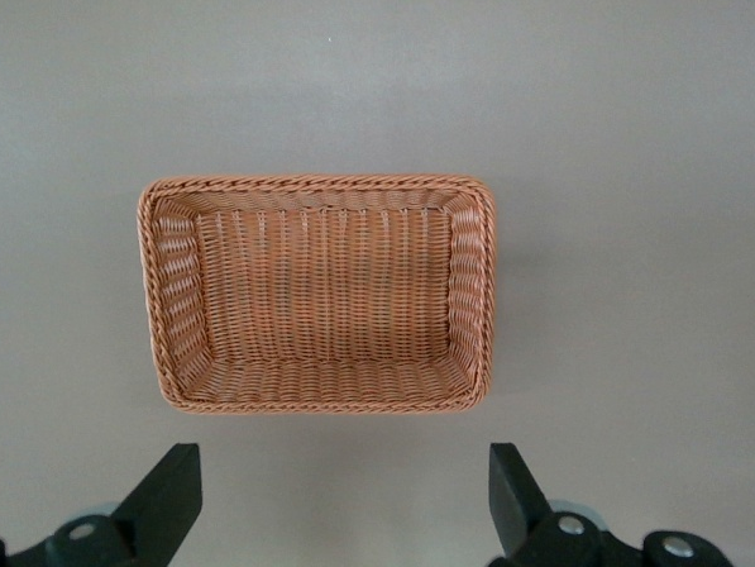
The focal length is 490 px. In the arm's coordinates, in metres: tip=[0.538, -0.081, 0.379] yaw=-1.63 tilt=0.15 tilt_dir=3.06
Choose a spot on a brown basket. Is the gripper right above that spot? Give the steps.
Brown basket: pixel (335, 294)
Where the gripper would land: (368, 243)
Error right in the picture: about -0.038 m
Error up in the picture: about -0.056 m
Picture right, in the arm's axes = (cos(yaw), sin(yaw)) = (cos(-1.63), sin(-1.63)) = (-0.059, -0.998)
Picture up, in the arm's axes = (-sin(yaw), cos(yaw)) = (0.998, -0.059)
Move = error right * picture right + error up * picture up = -0.038 * (-0.059, -0.998) + (-0.056) * (0.998, -0.059) = (-0.054, 0.041) m
Goal = tip + move = (0.538, -0.081) + (-0.054, 0.041) = (0.484, -0.040) m
Distance to move = sqrt((-0.054)^2 + 0.041^2) = 0.068 m
Lined up (within 0.02 m)? 0.068 >= 0.02, so no
